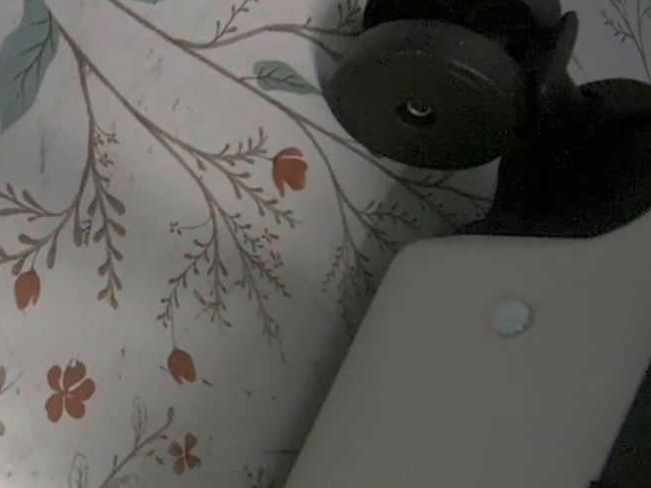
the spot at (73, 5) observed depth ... 19.0 cm
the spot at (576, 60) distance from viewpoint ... 35.4 cm
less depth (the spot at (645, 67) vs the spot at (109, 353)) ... The spot at (109, 353)
